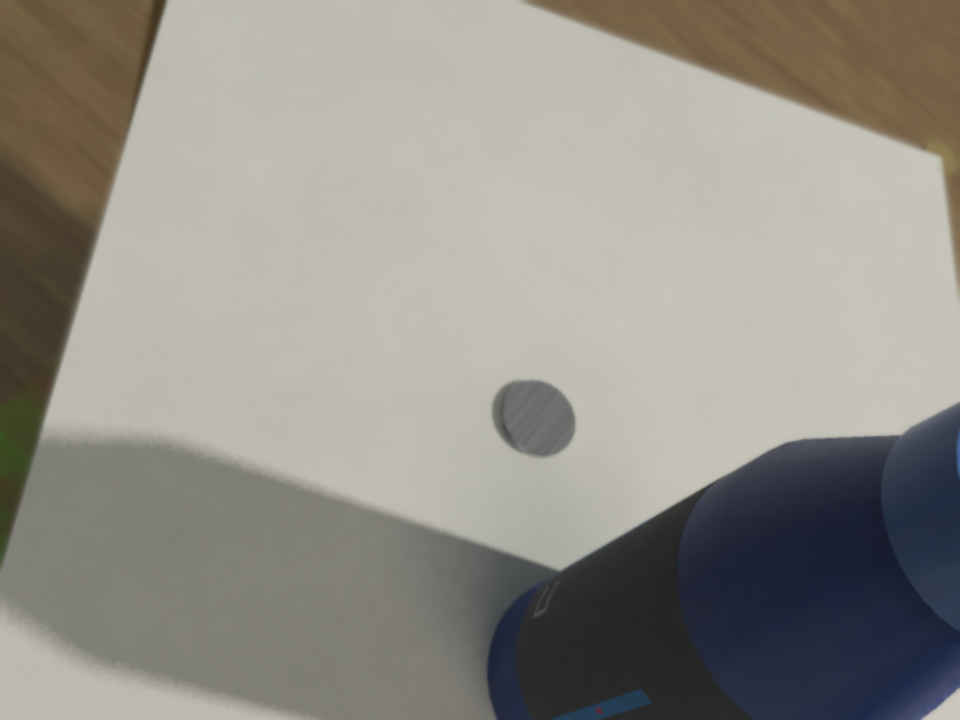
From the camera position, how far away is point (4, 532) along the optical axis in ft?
1.986

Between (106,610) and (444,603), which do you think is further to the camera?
(444,603)

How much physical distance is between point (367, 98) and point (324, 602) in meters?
0.125

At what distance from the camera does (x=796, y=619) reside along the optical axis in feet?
0.493

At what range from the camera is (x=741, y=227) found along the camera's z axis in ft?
1.021

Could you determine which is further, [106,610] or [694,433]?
[694,433]

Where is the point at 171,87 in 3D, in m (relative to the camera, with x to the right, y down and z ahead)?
(-0.070, -0.062, 0.261)

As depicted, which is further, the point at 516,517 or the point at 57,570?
the point at 516,517

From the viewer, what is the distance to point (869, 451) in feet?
0.499

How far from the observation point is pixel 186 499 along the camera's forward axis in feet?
0.732

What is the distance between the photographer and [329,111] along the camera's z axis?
0.901ft

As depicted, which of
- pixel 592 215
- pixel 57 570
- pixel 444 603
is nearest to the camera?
pixel 57 570

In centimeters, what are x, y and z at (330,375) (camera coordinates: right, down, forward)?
(-3.2, 0.3, 24.6)

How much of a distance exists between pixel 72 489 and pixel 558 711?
0.326 feet

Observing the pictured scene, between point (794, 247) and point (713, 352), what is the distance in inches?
1.90

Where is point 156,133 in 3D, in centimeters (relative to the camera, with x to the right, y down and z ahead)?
(-7.2, -5.0, 25.4)

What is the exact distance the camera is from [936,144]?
359mm

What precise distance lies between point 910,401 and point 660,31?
1672 mm

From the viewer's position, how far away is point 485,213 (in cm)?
28.0

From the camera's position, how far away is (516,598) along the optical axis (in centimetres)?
24.1

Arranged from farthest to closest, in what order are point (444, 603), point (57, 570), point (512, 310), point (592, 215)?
1. point (592, 215)
2. point (512, 310)
3. point (444, 603)
4. point (57, 570)

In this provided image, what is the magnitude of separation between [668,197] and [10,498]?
447 millimetres

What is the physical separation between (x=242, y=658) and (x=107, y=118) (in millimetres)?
1326
